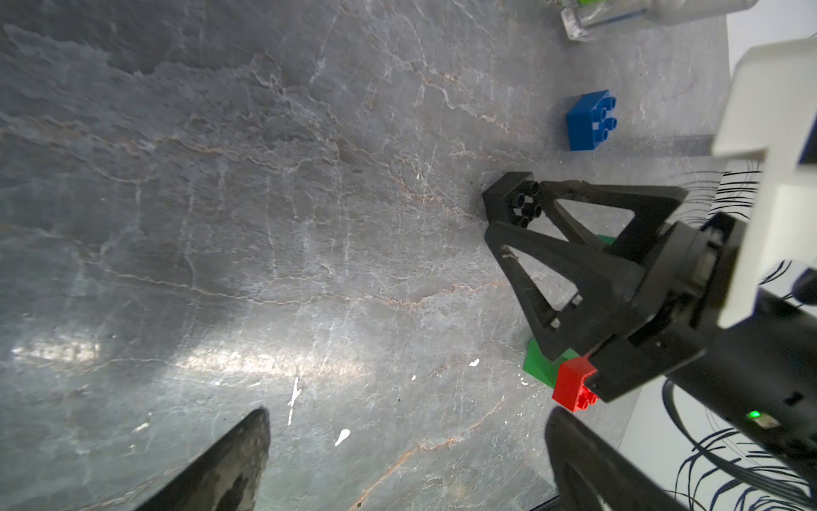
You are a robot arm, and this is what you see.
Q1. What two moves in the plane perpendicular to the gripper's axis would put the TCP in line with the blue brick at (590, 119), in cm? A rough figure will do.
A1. Move 14 centimetres to the right and 8 centimetres up.

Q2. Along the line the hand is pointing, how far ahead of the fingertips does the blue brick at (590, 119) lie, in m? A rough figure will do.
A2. 0.18 metres along the approach axis.

